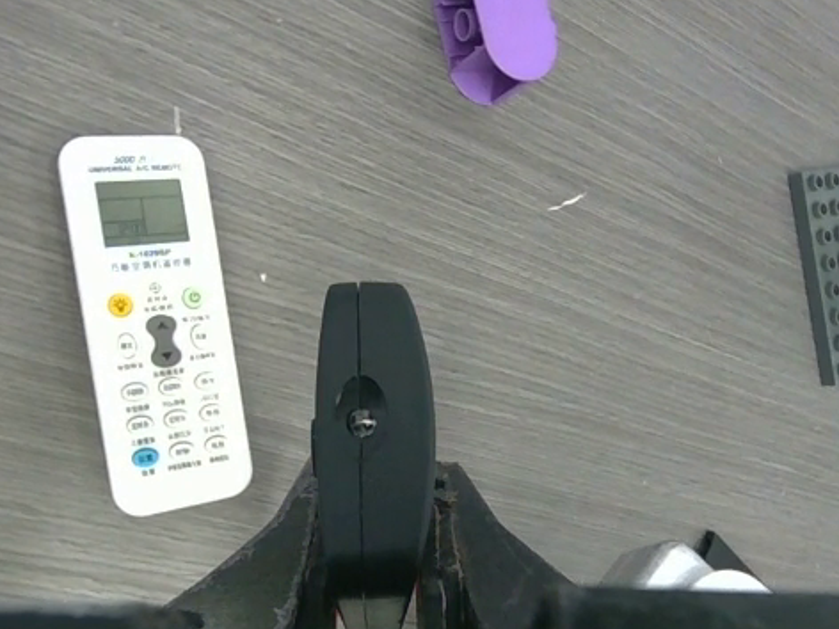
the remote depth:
264 mm
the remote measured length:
130 mm
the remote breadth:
48 mm
